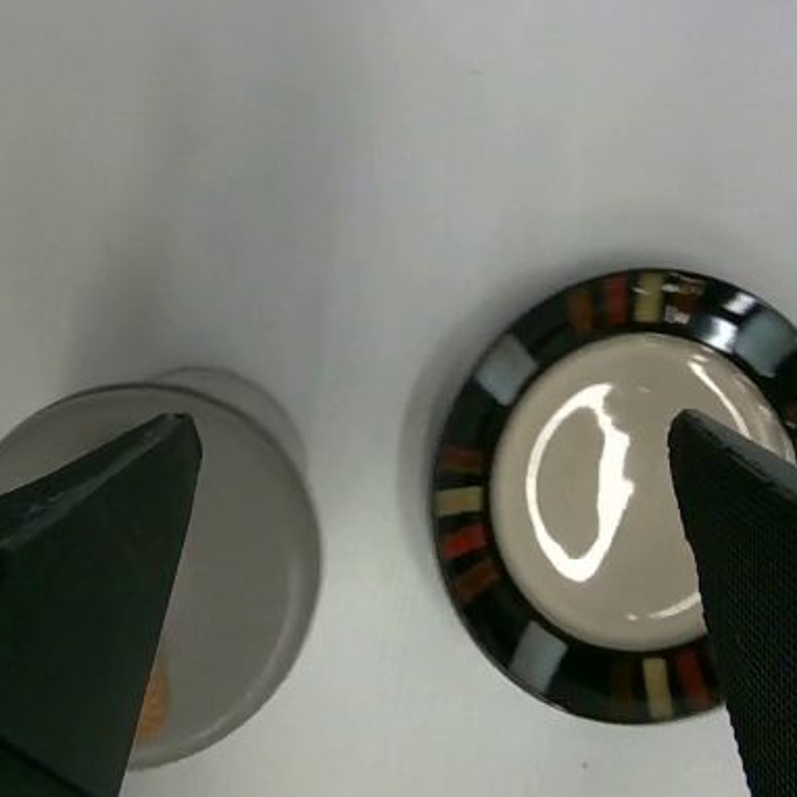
do i go right to grab the round black-rimmed plate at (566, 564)?

yes

how much further forward from the jaw tips to the round black-rimmed plate
I need it in millimeters.

90 millimeters ahead.

